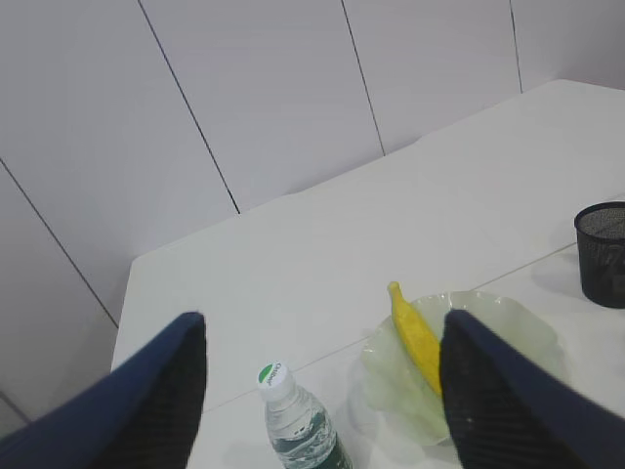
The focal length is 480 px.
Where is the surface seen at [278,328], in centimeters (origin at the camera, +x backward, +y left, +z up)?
(-76.0, 5.5, -17.3)

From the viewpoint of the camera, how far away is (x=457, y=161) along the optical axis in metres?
1.044

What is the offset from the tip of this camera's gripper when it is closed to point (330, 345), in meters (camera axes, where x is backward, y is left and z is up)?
(-0.570, -0.022, -0.149)

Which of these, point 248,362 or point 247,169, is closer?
point 248,362

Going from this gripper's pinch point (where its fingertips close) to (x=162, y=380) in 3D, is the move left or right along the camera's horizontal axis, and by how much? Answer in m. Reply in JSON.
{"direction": "left", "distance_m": 0.031}

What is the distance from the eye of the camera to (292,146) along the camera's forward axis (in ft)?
3.746

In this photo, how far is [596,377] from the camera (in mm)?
516

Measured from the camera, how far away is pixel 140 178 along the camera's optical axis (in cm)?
108.3

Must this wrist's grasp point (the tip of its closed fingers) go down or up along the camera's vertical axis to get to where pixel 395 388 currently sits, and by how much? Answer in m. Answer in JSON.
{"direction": "down", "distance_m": 0.165}

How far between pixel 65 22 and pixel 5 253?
0.524m

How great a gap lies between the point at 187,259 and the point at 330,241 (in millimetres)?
341

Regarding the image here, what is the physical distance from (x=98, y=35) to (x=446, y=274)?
787 mm

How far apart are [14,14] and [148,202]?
44.0cm

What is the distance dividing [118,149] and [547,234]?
0.853 meters

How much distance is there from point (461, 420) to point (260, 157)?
1.059m

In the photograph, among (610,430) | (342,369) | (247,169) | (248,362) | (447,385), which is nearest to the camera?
(610,430)

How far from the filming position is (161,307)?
92.8 cm

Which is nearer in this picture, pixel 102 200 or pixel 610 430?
pixel 610 430

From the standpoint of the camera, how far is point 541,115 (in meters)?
1.102

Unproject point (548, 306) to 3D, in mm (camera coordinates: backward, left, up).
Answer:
(-622, -302, -111)

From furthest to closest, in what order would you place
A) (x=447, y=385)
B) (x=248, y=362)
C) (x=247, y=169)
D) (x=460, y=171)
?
(x=247, y=169) → (x=460, y=171) → (x=248, y=362) → (x=447, y=385)

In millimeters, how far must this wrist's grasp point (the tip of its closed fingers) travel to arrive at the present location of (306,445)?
357

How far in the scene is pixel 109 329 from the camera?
123.4 centimetres

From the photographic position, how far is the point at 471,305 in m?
0.603

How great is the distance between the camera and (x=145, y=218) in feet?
3.707

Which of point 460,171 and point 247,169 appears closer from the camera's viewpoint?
point 460,171

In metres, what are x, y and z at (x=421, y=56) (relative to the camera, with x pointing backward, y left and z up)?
(-1.127, -0.252, 0.381)
